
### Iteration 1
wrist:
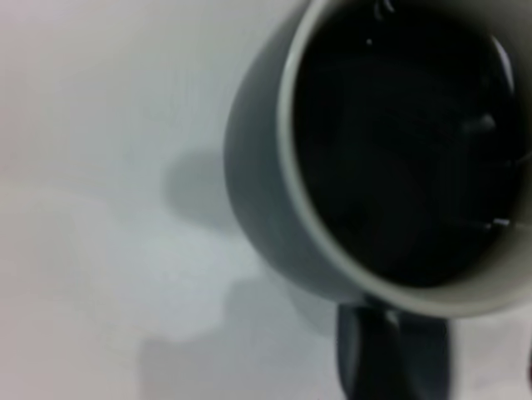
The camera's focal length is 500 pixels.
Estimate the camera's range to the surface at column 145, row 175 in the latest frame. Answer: Approx. 18.3 centimetres

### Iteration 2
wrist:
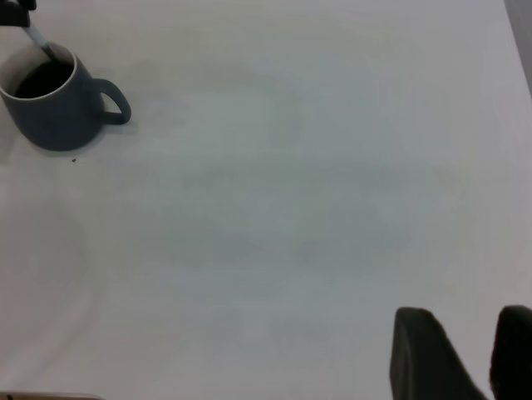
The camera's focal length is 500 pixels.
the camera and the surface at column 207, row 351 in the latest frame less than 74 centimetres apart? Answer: Yes
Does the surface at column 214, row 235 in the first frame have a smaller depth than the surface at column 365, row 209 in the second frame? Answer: Yes
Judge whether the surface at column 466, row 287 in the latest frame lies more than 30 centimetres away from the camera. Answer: Yes
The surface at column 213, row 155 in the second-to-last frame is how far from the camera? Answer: Approx. 18.8 centimetres
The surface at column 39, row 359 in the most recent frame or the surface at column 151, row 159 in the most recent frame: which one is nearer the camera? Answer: The surface at column 39, row 359 in the most recent frame
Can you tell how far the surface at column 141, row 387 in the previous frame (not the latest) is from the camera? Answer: Approx. 18.4 centimetres
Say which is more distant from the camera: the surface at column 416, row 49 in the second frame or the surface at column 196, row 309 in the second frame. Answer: The surface at column 416, row 49 in the second frame
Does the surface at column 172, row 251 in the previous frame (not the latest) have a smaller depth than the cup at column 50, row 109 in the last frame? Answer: Yes
